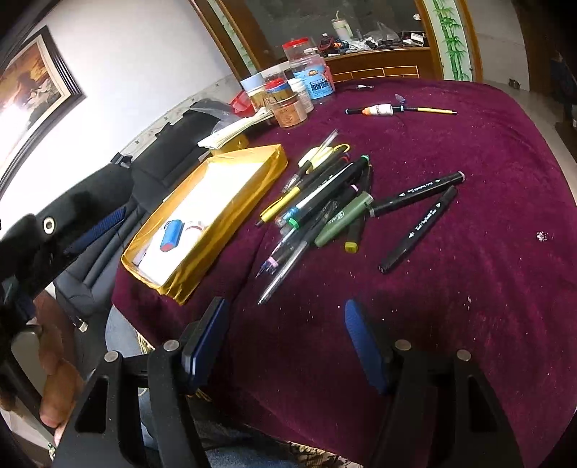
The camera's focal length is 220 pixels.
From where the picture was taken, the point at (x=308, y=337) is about 18.5 cm away.
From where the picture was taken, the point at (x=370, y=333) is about 8.1 cm away.
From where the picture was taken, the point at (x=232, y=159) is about 46.3 cm away.
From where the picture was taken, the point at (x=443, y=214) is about 20.3 cm away.
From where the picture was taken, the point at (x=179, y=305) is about 27.0 cm away.
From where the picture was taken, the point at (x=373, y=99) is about 48.4 cm away.
